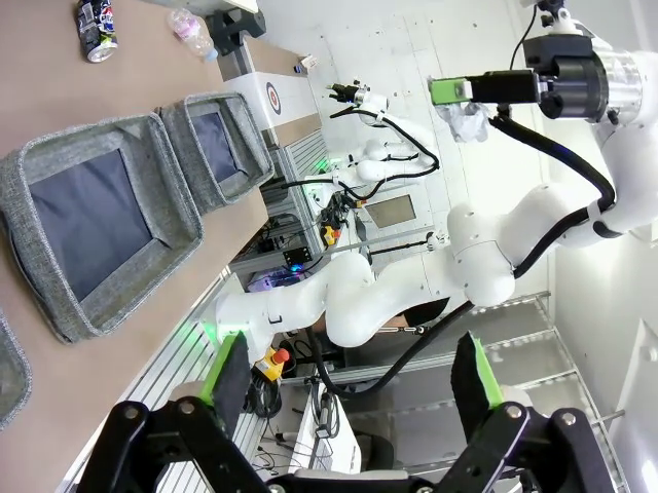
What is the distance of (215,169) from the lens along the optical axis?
0.78 meters

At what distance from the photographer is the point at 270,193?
6.614ft

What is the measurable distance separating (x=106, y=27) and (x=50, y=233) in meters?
0.33

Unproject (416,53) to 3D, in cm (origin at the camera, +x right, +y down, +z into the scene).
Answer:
(75.2, -177.6, 295.2)

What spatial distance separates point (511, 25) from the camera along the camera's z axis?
2.68m

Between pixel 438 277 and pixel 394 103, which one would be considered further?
pixel 394 103

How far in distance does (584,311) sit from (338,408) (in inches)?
102.71

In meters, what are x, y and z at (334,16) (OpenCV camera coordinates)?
(0.018, -2.127, 2.903)

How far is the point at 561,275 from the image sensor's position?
3.25 metres

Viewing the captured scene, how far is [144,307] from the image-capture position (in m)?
0.51

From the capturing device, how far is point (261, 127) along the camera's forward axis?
168.0cm

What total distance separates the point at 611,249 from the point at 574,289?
34.71 inches

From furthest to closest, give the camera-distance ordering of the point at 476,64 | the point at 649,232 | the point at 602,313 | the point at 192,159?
the point at 476,64 → the point at 602,313 → the point at 649,232 → the point at 192,159

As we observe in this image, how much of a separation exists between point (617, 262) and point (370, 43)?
270.8cm

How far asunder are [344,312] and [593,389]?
3134 millimetres

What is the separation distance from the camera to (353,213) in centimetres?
265.9

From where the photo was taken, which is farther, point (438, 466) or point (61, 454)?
point (438, 466)

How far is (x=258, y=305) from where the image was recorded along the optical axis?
89.9cm

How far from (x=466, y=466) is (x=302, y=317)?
31.78 inches

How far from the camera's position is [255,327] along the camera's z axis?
889 millimetres

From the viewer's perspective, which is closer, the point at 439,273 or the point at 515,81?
the point at 515,81

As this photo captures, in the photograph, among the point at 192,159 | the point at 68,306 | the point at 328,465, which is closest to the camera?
the point at 68,306

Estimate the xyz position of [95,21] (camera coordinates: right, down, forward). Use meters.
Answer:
(-0.361, -0.353, 0.405)
